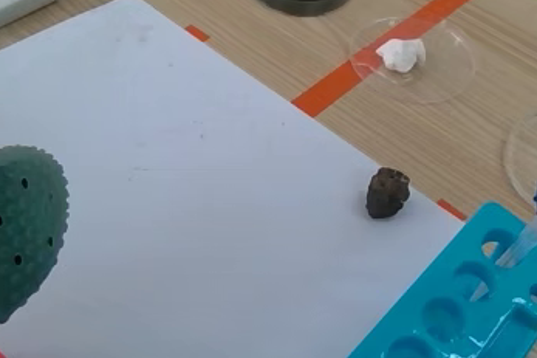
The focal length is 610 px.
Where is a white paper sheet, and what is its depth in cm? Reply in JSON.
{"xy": [225, 270], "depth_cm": 31.5}
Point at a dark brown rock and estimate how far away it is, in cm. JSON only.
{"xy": [387, 196], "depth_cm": 33.6}
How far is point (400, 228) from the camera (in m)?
0.346
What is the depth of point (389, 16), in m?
0.467
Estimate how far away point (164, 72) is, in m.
0.399
